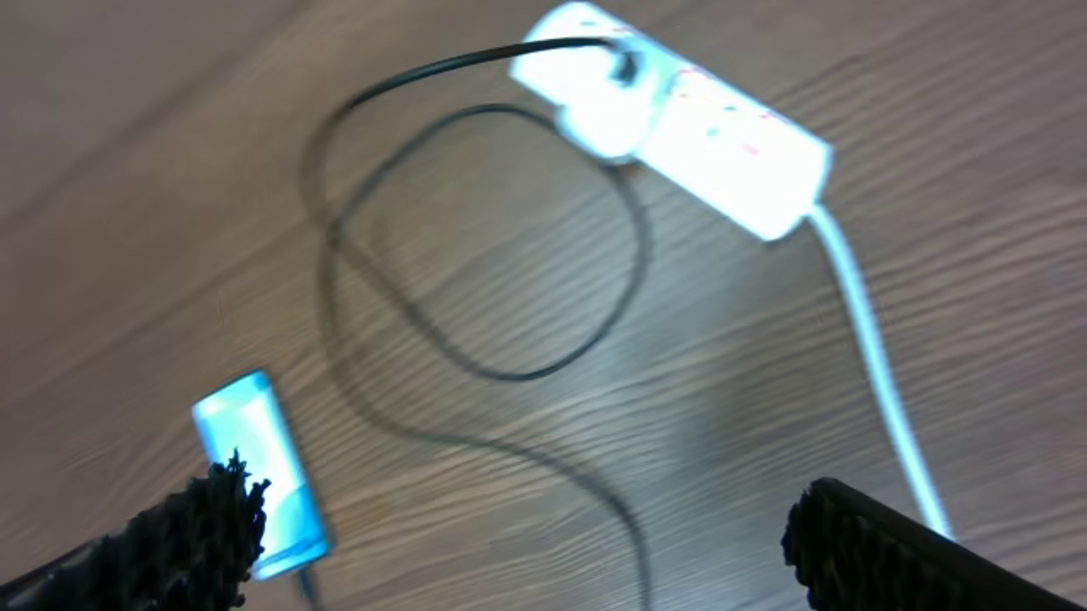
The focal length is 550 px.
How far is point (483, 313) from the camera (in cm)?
39.9
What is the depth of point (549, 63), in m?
0.353
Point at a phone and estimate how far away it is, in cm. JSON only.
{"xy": [240, 416], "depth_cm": 44.7}
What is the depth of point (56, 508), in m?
0.516
